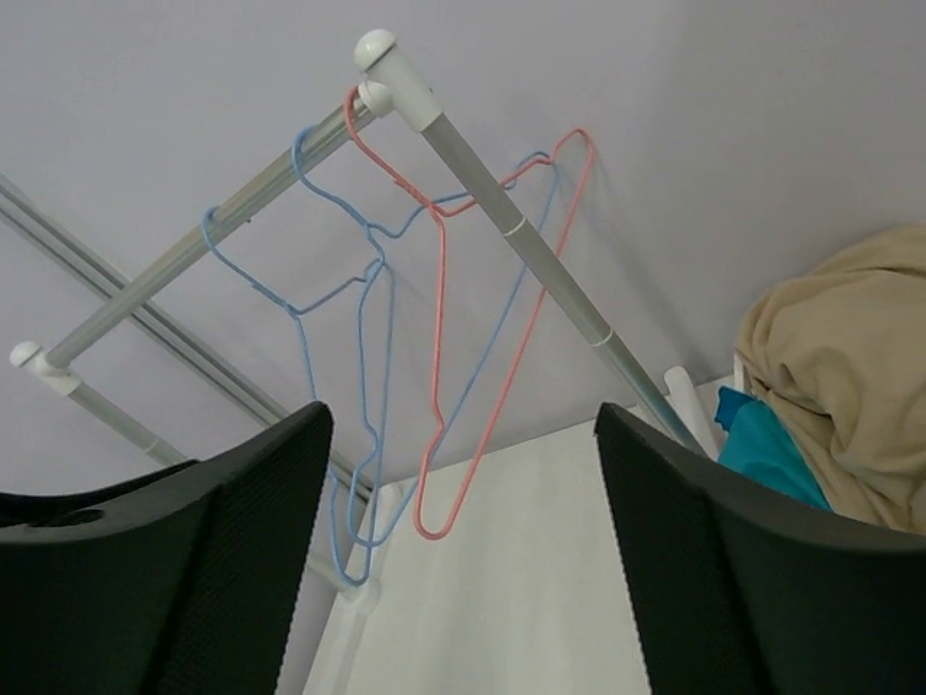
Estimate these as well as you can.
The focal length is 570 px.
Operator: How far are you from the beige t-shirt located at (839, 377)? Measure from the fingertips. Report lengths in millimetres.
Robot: It measures 386 mm.
